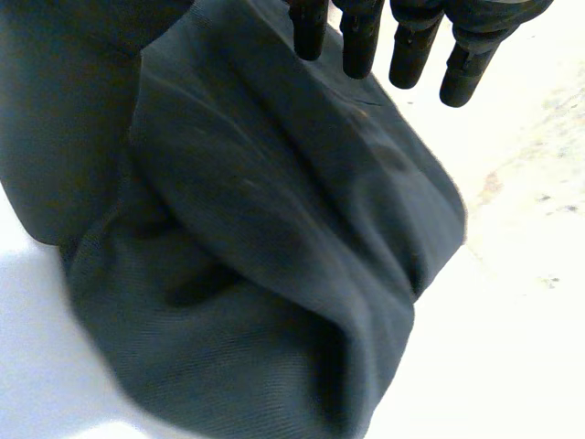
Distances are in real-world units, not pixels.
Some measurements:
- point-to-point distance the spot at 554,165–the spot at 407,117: 28 cm.
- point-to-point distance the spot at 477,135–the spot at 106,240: 72 cm.
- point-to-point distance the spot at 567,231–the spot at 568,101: 22 cm.
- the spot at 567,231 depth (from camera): 58 cm.
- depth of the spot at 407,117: 76 cm.
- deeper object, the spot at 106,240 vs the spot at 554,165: The spot at 554,165.
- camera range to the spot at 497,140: 65 cm.
